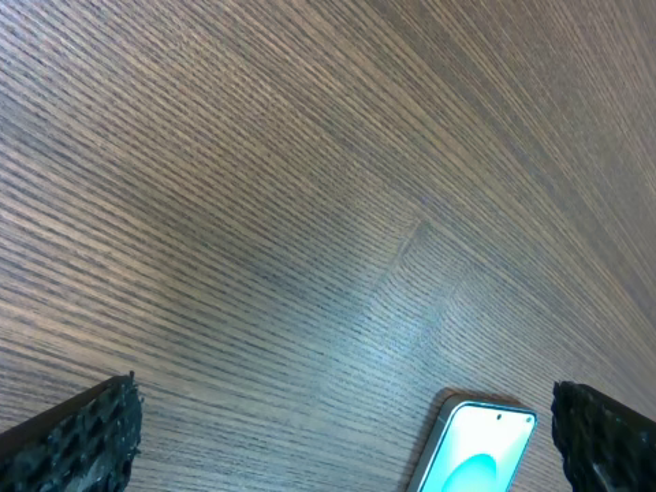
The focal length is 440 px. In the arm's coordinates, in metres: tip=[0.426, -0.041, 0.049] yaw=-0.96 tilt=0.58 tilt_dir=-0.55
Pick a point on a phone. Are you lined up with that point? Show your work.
Phone: pixel (483, 429)
Spot straight below the gripper: (253, 309)
Offset right in the image: about 0.111 m
Offset up in the image: about -0.082 m
Image right, in the arm's axes = (cos(yaw), sin(yaw)) = (cos(-0.96), sin(-0.96)) = (0.574, -0.819)
Image up, in the arm's axes = (-sin(yaw), cos(yaw)) = (0.819, 0.574)
Move = offset right * image right + offset up * image up = 0.111 * (0.574, -0.819) + (-0.082) * (0.819, 0.574) = (-0.003, -0.138) m
Goal = tip + move = (0.426, -0.041) + (-0.003, -0.138) = (0.423, -0.179) m
Length of the move = sqrt((-0.003)^2 + (-0.138)^2) = 0.138 m
Lined up (within 0.02 m)? 0.138 >= 0.02, so no
